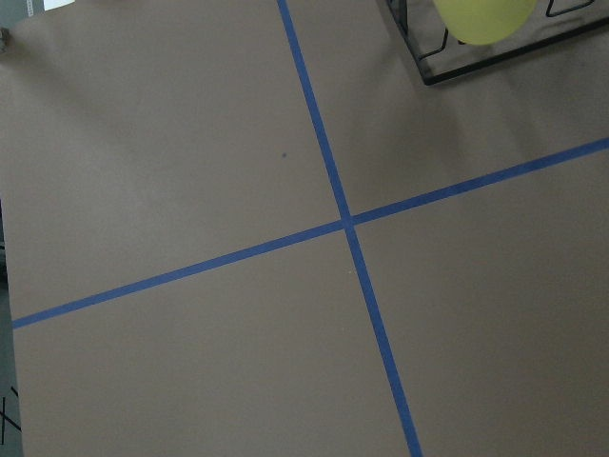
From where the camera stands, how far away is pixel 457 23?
13.58 inches

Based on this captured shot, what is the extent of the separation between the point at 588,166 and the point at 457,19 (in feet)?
0.608

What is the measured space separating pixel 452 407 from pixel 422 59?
338 millimetres

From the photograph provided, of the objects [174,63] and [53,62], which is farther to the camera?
[53,62]

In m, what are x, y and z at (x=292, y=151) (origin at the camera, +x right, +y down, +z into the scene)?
(-0.013, -0.083, 0.469)

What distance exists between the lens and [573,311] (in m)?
0.381

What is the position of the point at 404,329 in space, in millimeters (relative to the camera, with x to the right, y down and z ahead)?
(93, 92, 410)

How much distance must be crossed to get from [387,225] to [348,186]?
5.6 centimetres

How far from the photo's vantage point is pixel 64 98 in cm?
55.4

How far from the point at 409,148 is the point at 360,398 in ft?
0.806

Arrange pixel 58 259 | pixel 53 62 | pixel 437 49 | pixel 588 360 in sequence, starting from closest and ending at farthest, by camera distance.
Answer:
pixel 588 360 → pixel 437 49 → pixel 58 259 → pixel 53 62

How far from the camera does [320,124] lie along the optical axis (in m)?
0.468

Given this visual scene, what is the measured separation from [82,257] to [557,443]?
1.658 feet

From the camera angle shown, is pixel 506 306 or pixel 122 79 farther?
pixel 122 79

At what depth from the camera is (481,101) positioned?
434 mm

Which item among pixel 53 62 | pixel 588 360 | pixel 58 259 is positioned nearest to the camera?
pixel 588 360

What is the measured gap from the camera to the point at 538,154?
1.353 feet

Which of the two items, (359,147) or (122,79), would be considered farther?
(122,79)

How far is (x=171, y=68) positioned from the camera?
0.526 m

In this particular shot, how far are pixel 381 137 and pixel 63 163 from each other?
1.249 ft

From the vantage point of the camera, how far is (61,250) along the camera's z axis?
0.512 m

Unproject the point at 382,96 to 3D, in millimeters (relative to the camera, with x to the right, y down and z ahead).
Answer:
(80, -139, 458)

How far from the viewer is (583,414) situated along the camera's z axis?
36.5 centimetres
